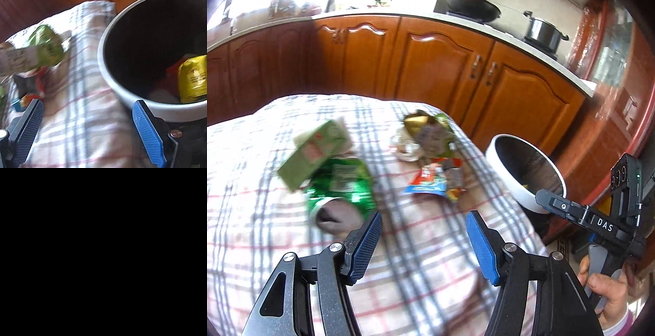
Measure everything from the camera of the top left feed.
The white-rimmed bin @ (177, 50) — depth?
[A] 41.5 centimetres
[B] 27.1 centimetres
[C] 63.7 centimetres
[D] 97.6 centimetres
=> [B] 27.1 centimetres
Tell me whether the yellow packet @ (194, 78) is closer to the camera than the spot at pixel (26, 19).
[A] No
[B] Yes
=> [B] Yes
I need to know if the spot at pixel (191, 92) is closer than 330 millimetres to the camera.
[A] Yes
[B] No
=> [A] Yes
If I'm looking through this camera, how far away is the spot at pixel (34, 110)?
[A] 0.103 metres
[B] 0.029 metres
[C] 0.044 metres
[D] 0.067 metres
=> [A] 0.103 metres
